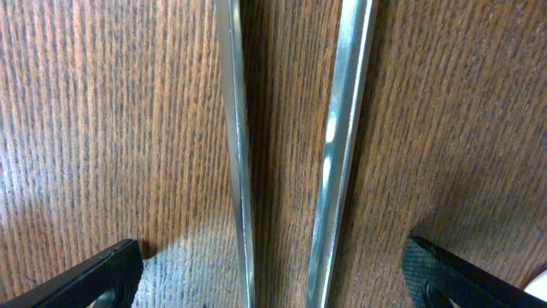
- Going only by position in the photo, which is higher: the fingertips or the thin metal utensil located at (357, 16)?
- the thin metal utensil located at (357, 16)
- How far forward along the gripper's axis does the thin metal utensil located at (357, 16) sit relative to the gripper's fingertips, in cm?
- approximately 1.2 centimetres
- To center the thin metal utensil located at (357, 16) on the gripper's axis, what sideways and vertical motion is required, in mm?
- right 23 millimetres / up 73 millimetres
